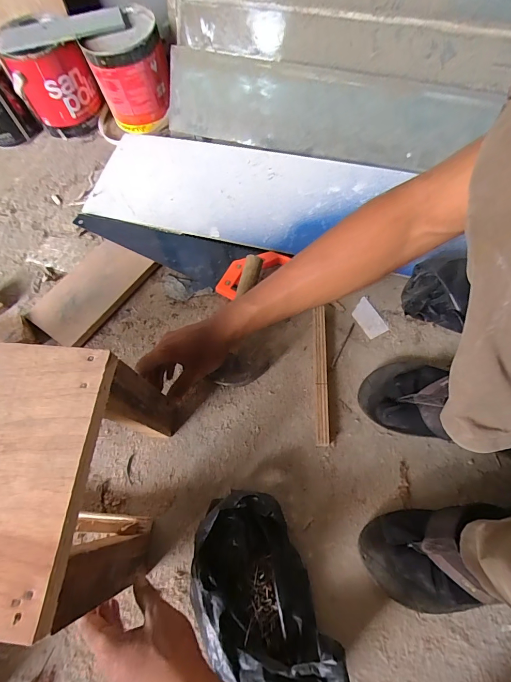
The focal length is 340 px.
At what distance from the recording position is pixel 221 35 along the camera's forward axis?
0.642 m

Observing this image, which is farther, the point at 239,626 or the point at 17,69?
the point at 17,69

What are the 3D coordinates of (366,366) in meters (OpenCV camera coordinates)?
(0.176, 0.041, 0.532)

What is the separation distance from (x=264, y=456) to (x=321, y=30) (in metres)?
0.741

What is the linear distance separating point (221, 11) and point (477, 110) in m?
0.483

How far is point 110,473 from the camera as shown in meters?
0.479

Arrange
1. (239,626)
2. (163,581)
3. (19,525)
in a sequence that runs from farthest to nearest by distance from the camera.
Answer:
(163,581)
(239,626)
(19,525)

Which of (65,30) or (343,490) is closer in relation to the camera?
(343,490)

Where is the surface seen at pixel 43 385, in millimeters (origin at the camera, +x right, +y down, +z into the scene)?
(-190, 41, 307)

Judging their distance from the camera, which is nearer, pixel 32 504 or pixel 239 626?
pixel 32 504

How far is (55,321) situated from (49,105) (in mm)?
458

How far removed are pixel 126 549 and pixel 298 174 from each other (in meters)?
0.662

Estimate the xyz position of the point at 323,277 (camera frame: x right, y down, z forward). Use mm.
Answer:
(77, -70, 381)

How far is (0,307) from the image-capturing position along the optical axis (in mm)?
579

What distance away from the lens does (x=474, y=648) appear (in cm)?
37.9

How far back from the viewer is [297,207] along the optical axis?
0.634 metres

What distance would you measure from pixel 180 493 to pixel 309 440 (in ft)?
0.642

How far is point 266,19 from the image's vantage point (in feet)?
2.080

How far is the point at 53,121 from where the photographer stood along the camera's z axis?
0.727 m

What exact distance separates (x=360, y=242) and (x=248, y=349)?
0.256 meters

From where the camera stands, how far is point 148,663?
0.900ft

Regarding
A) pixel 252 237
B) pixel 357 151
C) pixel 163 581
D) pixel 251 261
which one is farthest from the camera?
pixel 357 151

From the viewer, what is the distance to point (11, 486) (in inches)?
10.72
